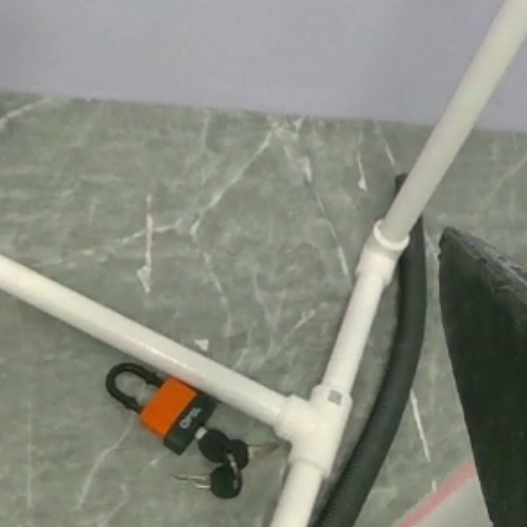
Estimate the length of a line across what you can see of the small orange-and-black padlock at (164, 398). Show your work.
Physical size ≈ 8.2 cm
Endpoints: (125, 362), (199, 431)
Apparent size = √((199 − 125)² + (431 − 362)²) = 101 px
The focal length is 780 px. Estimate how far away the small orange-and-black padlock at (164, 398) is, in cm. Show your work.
Distance from the camera = focal length × physical size / apparent size = 780 × 8.2 / 101 = 63.3 cm
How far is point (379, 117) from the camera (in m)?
0.87
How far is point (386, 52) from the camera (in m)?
0.80
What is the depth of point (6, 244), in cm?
67.1
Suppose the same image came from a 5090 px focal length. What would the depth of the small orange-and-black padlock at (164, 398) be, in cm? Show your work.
Distance from the camera = focal length × physical size / apparent size = 5090 × 8.2 / 101 = 413.2 cm
